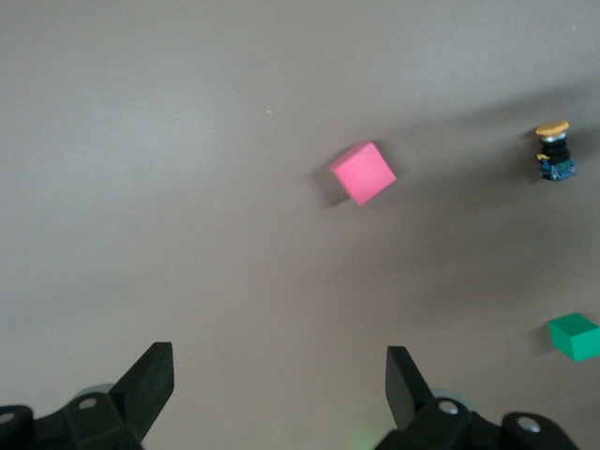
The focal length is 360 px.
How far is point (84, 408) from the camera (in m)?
0.10
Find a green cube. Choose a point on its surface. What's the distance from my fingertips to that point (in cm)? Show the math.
Where the fingertips would meet: at (280, 366), depth ≈ 16.4 cm
Green cube: at (576, 335), depth ≈ 56.7 cm
Ahead = object depth − fingertip depth = 56.7 − 16.4 = 40.3 cm
Right of the fingertips ≈ 44.1 cm
Down from the fingertips ≈ 10.5 cm
Distance = √(ahead² + right² + down²) = √(40.3² + 44.1² + 10.5²) = 60.7 cm
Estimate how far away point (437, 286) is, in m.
0.59
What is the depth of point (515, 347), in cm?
62.7
